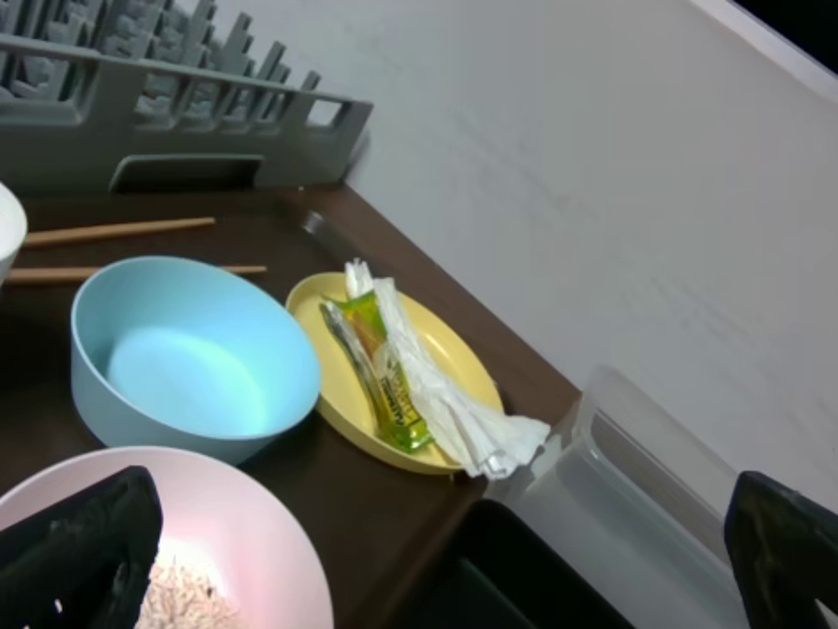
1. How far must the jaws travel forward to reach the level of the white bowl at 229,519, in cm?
10.8 cm
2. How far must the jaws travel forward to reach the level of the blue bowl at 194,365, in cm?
20.8 cm
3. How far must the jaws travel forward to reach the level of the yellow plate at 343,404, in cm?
24.3 cm
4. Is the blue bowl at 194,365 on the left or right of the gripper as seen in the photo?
left
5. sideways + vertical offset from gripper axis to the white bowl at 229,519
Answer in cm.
left by 8.6 cm and down by 10.7 cm
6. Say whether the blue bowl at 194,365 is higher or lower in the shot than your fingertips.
higher
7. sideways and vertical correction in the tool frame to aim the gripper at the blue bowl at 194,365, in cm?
left by 13.7 cm and down by 9.1 cm
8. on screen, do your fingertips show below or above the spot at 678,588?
above
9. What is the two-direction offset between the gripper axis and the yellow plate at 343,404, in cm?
left by 6.1 cm and down by 14.0 cm
